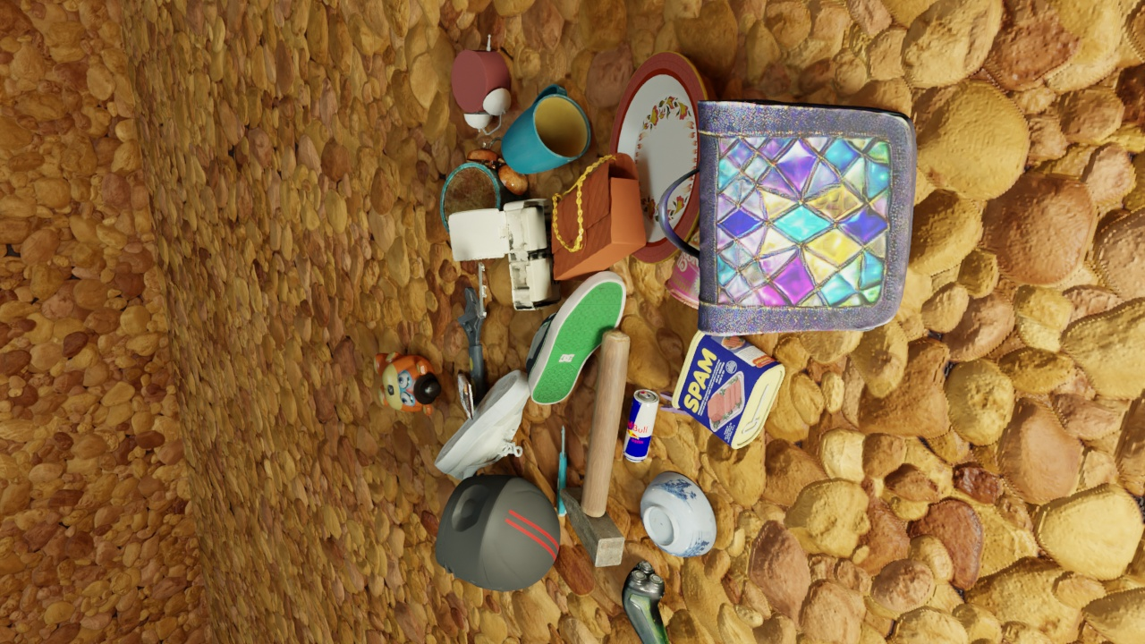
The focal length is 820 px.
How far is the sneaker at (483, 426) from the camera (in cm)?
127.7
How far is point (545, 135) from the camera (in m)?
1.003
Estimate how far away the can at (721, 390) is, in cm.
91.6
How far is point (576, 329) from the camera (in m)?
1.051
